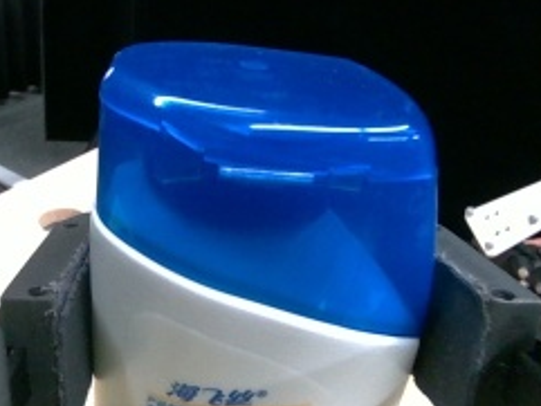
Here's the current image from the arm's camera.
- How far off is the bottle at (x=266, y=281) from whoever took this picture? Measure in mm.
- ~65 millimetres
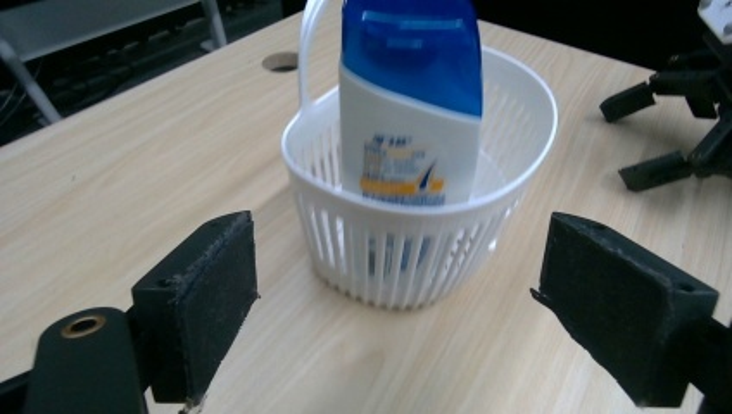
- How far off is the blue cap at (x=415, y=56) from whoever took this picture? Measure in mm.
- ~122 millimetres
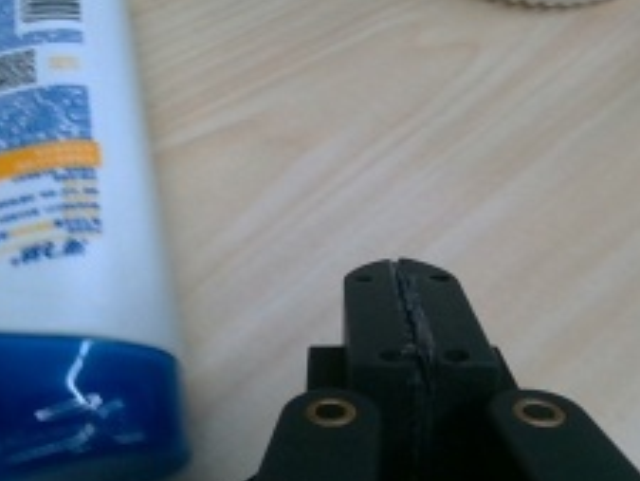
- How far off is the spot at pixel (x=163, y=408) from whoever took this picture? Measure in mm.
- ~120 millimetres
